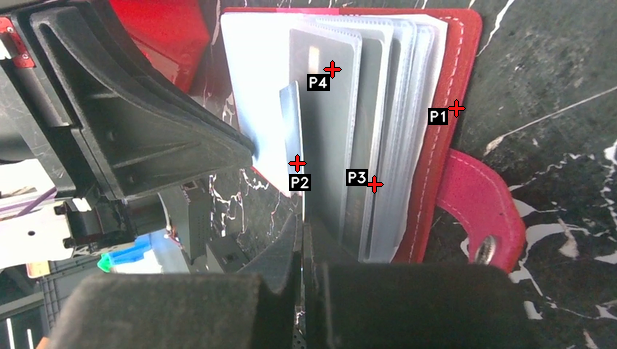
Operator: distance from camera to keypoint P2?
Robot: Approx. 0.160 metres
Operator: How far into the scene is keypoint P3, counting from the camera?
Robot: Approx. 0.116 metres
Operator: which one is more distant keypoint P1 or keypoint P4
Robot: Keypoint P4
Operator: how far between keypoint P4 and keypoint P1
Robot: Approx. 0.047 metres
